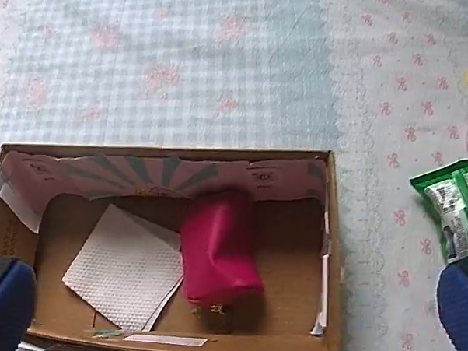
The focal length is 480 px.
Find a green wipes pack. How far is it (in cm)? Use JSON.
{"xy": [462, 213], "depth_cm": 39.7}
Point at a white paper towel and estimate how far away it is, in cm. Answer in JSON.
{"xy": [127, 268], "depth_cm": 45.3}
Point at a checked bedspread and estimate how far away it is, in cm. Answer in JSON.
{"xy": [194, 30], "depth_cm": 58.7}
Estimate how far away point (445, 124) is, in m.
0.48
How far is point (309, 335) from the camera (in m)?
0.39
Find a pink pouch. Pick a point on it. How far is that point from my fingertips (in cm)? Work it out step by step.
Where the fingertips would meet: at (238, 260), depth ~ 12.9 cm
Pink pouch: at (221, 245), depth ~ 40.7 cm
Forward = object depth - fingertip depth = 40.7 - 12.9 = 27.8 cm
Right of the fingertips ~ -1.2 cm
Down from the fingertips ~ 6.4 cm
Straight-line distance = sqrt(forward**2 + right**2 + down**2) = sqrt(27.8**2 + (-1.2)**2 + 6.4**2) = 28.6 cm
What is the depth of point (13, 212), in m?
0.43
